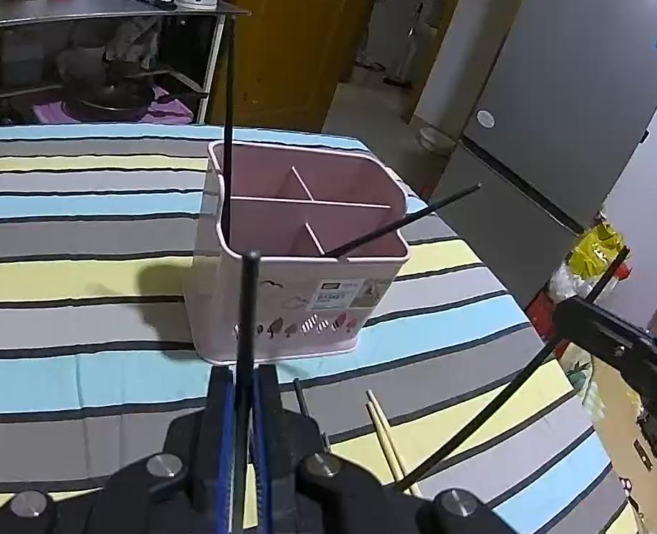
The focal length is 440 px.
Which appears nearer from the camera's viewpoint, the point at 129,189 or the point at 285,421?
the point at 285,421

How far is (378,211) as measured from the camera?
342 millimetres

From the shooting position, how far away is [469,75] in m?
2.779

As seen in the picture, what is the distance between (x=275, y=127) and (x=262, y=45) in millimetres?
492

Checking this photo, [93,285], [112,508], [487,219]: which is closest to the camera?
[112,508]

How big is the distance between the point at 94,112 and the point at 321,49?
3.773ft

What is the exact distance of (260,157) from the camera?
0.322 meters

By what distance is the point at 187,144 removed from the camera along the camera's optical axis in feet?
1.844

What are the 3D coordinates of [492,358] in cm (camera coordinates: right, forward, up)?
(17.5, 43.6, -9.4)

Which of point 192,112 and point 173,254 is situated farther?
point 192,112

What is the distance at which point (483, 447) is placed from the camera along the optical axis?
0.355 metres

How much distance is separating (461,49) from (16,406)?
10.574 feet

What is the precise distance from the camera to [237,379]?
114 millimetres

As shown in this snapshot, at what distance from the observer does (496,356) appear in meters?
0.440

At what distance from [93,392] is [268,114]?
187.0 centimetres

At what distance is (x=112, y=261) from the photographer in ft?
1.162

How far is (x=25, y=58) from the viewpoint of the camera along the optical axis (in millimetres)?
1095

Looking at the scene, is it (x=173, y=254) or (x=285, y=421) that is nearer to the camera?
(x=285, y=421)

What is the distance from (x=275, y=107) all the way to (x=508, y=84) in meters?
1.146

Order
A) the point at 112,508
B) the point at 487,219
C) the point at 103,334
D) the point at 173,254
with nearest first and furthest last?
the point at 112,508, the point at 103,334, the point at 173,254, the point at 487,219

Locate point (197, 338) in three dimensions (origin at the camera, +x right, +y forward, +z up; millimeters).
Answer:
(-98, 323, -55)

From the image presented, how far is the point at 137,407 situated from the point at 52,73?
1470 millimetres

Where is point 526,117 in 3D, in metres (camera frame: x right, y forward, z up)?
(0.593, 1.143, 0.421)
